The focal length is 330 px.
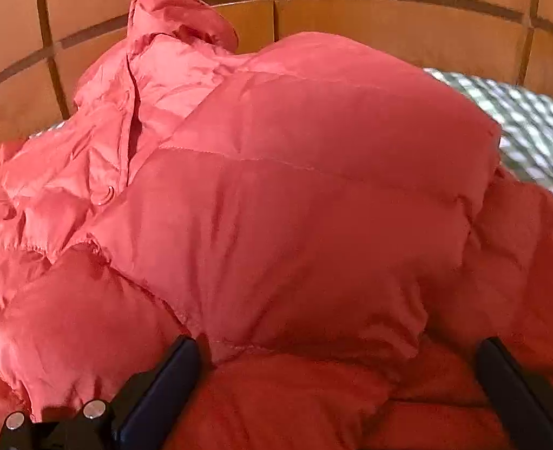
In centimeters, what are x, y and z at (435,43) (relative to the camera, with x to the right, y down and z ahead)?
(22.3, -27.8, 40.1)

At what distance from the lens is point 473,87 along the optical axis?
349mm

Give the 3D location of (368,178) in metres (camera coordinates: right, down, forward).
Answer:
(0.032, -0.016, 0.113)

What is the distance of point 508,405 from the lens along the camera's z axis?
64mm

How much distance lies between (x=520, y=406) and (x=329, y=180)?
9.4 centimetres

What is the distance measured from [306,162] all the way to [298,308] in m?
0.052

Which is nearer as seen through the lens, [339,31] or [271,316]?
[271,316]

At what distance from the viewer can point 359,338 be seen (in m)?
0.095

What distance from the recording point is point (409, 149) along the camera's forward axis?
0.112m

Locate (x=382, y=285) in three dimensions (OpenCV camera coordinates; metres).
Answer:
(0.032, 0.018, 0.097)

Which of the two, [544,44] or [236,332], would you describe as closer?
[236,332]

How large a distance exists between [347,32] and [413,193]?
15.88 inches

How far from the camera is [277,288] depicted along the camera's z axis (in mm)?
104

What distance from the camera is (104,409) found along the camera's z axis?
65 millimetres

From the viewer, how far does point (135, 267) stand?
12.5cm

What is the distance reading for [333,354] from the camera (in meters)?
0.097

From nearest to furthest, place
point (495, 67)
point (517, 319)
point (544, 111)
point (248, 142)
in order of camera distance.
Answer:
point (517, 319) < point (248, 142) < point (544, 111) < point (495, 67)

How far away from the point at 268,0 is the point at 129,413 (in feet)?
1.574

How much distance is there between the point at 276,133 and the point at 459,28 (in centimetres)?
44.9

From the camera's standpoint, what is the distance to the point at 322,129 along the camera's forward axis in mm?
120

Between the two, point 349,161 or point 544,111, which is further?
point 544,111

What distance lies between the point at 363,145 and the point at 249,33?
0.402m

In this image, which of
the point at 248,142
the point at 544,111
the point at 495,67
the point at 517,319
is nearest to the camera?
the point at 517,319
